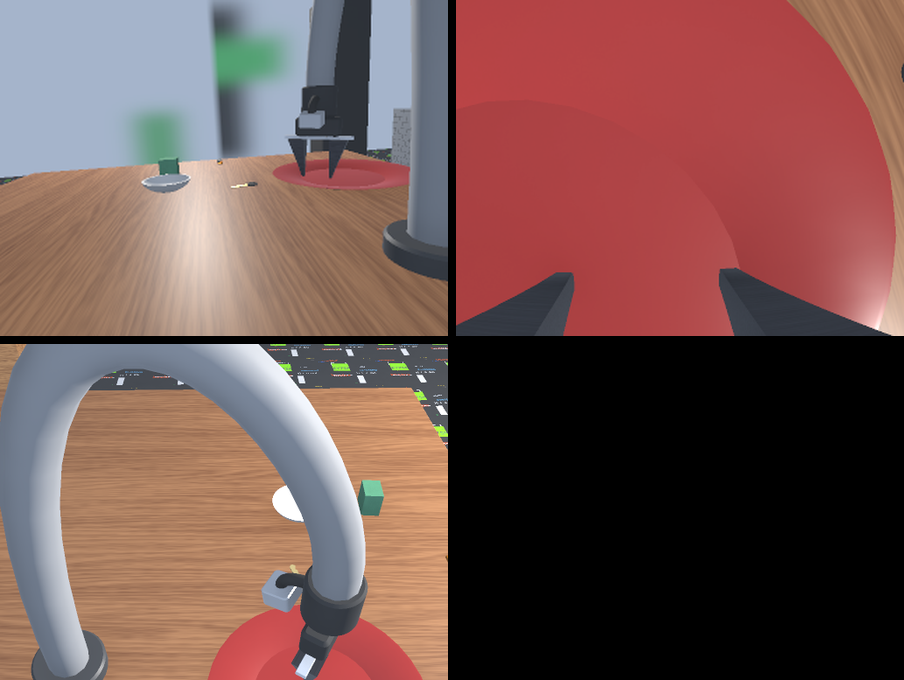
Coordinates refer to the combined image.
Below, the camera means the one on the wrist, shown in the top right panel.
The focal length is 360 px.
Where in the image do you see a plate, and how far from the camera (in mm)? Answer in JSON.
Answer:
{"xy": [569, 161], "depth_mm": 99}

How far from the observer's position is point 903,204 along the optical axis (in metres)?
0.123

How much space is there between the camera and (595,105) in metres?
0.097

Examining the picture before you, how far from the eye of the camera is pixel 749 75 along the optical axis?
94 mm

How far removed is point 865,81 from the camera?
112 mm

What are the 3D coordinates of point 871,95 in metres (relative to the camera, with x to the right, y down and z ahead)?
(0.068, -0.026, 0.113)

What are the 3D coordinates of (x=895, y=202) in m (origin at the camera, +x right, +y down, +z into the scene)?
(0.084, 0.013, 0.122)

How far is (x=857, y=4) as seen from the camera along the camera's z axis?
0.107m

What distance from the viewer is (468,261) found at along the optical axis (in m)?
0.100

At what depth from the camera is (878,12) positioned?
0.108 meters

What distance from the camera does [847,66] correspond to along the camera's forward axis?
0.110m
